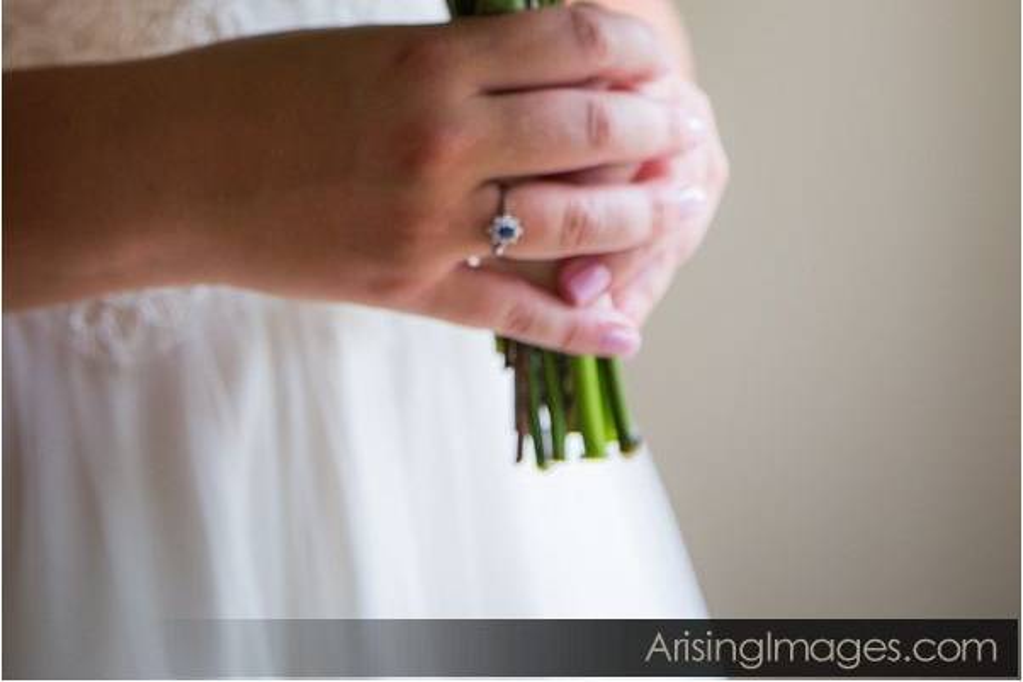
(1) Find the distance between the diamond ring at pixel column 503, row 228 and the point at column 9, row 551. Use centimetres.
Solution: It comes to 18.5 centimetres.
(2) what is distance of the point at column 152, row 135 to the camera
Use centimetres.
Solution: It's roughly 44.3 centimetres from the lens.
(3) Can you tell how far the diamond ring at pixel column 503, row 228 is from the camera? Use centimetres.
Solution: Looks like 45.4 centimetres.
